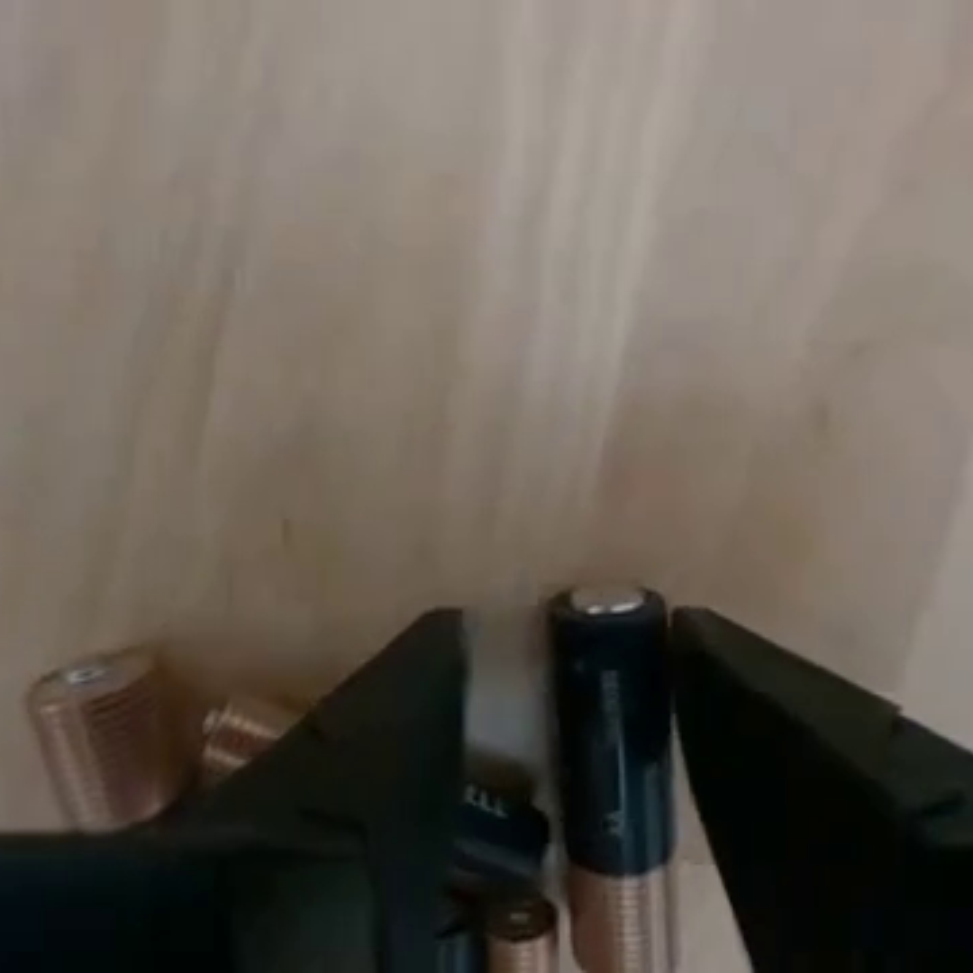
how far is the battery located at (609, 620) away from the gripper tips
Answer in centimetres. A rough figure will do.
~2 centimetres
